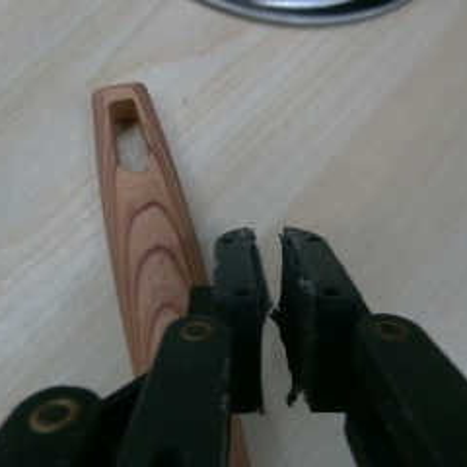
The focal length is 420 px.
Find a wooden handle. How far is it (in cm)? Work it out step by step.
Position in the image: (143, 205)
Edge pixels: (107, 234), (189, 217)
Span in the image = √((189 − 107)² + (234 − 217)²) = 84 px
True span ≈ 2.2 cm
Distance = focal length × true span / span in the image = 420 × 2.2 / 84 = 11.0 cm
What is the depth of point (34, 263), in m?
0.119
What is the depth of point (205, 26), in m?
0.139
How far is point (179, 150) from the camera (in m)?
0.131
